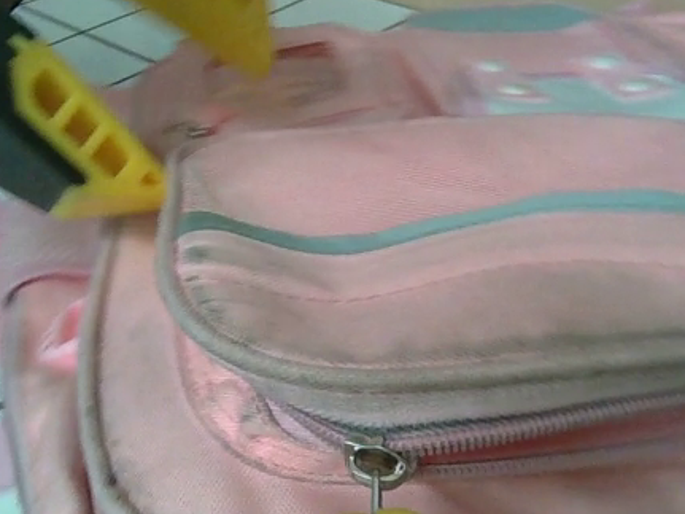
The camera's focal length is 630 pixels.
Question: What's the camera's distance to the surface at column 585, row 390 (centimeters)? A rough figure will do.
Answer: 13

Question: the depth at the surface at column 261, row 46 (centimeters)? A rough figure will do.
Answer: 24

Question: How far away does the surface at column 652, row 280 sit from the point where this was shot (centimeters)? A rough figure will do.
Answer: 15

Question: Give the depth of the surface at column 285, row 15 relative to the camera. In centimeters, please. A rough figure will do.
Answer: 55

